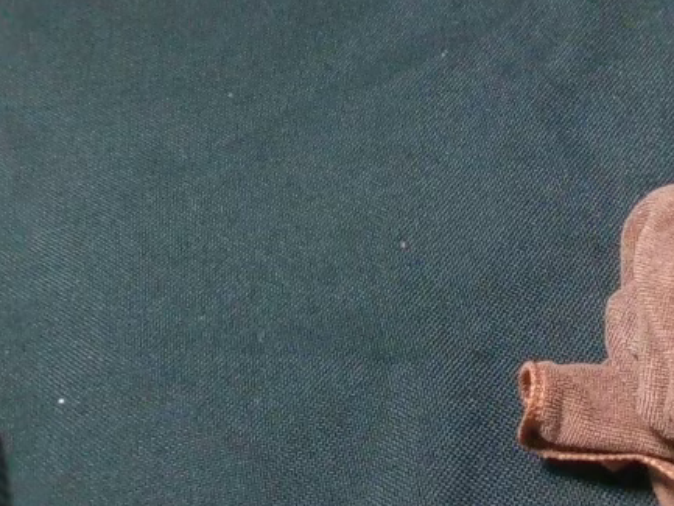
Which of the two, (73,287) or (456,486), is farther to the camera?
(73,287)

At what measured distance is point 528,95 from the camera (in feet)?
1.475

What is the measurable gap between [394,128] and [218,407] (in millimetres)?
158

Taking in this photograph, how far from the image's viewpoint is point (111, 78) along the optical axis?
1.663ft

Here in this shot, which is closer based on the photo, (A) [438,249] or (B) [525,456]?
(B) [525,456]

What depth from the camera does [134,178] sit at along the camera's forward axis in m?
0.468

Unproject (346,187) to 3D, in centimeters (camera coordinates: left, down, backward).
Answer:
(-0.4, -3.1, -44.1)

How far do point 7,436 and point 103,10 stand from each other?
0.252m

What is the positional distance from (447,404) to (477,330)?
0.112 ft

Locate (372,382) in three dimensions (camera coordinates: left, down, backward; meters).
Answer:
(-0.015, 0.053, -0.387)

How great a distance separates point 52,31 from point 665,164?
0.337 meters

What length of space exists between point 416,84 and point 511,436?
0.186 m

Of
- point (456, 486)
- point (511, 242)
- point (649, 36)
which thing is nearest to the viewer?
point (456, 486)

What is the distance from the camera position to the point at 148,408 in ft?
1.310

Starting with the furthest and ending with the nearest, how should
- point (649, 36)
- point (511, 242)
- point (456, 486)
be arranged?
1. point (649, 36)
2. point (511, 242)
3. point (456, 486)

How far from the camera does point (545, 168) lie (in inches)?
16.78

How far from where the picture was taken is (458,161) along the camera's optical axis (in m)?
0.437

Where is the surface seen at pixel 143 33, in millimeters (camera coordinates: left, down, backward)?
(106, -120, -520)

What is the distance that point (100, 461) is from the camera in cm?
39.1

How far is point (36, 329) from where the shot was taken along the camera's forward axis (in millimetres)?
431

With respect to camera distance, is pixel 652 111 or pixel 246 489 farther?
pixel 652 111

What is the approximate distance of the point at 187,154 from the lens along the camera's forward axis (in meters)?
0.469

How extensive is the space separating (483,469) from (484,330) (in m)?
0.058
